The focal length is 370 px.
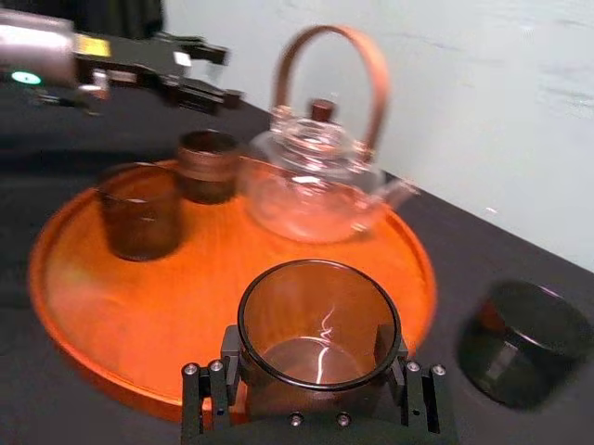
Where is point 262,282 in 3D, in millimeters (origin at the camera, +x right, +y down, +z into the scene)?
(-18, 26, 176)

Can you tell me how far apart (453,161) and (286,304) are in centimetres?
39.0

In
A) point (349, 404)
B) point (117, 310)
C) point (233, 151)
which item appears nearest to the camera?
point (349, 404)

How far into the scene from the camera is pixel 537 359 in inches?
8.87

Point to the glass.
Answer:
(317,320)

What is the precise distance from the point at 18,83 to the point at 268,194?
0.24 m

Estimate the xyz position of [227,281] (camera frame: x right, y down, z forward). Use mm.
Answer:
(-59, 44, 302)

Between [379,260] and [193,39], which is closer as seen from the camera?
[379,260]

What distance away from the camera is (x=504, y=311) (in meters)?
0.24

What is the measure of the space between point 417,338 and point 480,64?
0.35 m

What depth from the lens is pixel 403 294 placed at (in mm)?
318

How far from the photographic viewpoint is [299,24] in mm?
609

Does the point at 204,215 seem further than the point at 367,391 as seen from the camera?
Yes

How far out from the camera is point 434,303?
319mm

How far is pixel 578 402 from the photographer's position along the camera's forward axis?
254mm

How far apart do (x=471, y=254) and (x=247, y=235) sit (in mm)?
240

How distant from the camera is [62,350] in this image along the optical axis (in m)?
0.22

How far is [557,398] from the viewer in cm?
25.5
